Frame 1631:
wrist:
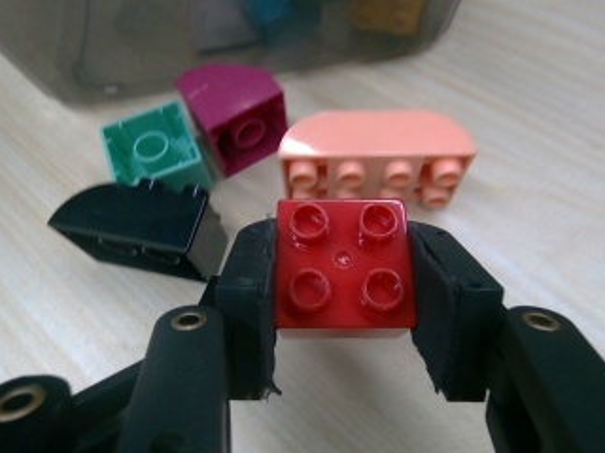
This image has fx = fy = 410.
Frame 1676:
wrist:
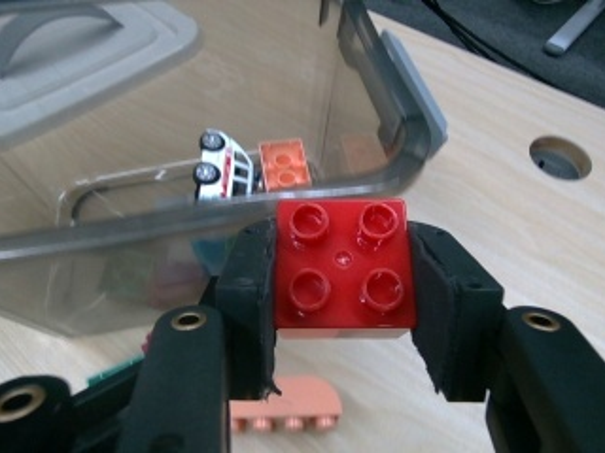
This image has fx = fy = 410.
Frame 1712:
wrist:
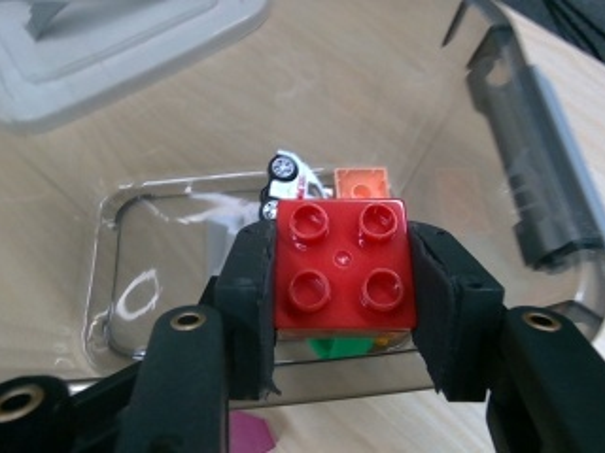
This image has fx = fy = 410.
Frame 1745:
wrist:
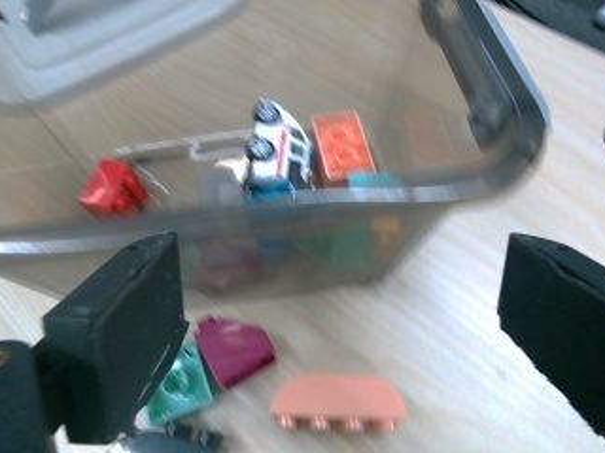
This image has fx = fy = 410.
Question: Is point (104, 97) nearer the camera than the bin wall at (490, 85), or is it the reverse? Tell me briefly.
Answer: The bin wall at (490, 85), it seems.

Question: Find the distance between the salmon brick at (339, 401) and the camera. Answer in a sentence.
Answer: The depth is 192 mm.

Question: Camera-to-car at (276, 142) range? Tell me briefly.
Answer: Around 247 mm.

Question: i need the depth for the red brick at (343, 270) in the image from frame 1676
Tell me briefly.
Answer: 96 mm, roughly.

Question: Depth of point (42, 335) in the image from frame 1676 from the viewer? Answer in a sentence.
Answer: I'd say 252 mm.

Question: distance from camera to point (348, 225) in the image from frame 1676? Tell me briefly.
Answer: 103 mm, roughly.

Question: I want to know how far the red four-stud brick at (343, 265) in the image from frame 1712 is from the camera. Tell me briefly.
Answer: Estimated at 97 mm.

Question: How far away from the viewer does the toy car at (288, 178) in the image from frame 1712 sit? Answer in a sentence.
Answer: The depth is 225 mm.

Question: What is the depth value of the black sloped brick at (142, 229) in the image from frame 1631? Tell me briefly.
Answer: Roughly 125 mm.

